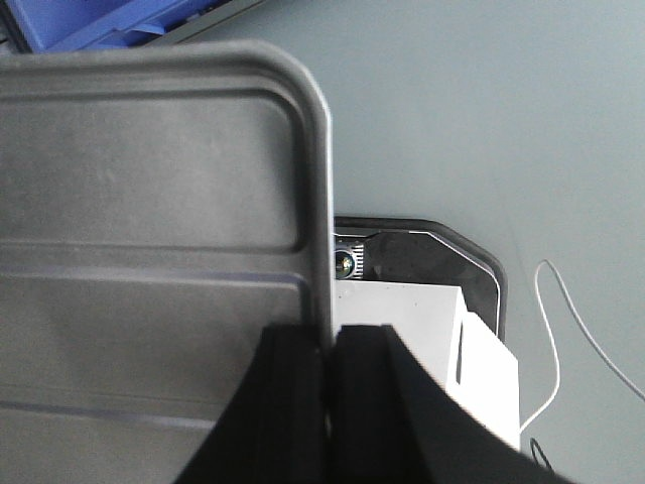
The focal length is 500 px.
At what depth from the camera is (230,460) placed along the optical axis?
0.229 feet

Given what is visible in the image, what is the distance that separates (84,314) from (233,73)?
69mm

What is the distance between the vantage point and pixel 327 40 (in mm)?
1017

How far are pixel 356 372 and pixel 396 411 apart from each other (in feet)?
0.045

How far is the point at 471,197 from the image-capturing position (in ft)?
3.249

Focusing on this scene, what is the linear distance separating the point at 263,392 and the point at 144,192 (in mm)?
51

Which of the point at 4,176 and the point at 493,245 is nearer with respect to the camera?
the point at 4,176

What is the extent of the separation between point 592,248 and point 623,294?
0.384ft

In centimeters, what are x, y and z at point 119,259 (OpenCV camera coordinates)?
(-4.7, 0.8, 11.5)

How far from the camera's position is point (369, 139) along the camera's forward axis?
959 millimetres

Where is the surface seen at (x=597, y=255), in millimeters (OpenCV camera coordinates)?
(541, 59, 989)

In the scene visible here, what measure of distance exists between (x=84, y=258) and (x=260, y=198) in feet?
0.142

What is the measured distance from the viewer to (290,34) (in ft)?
3.400

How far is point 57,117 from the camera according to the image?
111 mm

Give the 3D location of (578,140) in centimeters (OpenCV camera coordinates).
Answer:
(43.9, -14.6, 85.9)

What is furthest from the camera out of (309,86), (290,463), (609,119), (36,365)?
(609,119)

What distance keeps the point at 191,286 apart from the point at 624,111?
3.037ft

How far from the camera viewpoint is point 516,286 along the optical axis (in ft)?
3.430

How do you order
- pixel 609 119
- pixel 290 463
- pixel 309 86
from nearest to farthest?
pixel 290 463 < pixel 309 86 < pixel 609 119

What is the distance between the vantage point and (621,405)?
107.1 centimetres

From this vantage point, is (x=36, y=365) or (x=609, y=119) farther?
(x=609, y=119)

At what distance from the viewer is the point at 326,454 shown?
74 mm

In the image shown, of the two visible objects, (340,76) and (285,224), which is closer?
(285,224)
